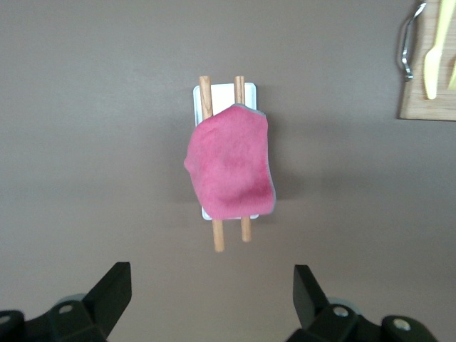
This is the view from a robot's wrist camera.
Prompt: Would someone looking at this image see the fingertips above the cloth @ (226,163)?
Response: No.

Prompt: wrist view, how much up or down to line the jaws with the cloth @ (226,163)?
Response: Should be 5.8 cm up.

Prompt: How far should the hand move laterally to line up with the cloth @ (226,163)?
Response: For the cloth @ (226,163): 0.5 cm right.

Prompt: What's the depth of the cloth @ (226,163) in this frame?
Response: It's 37.1 cm away.

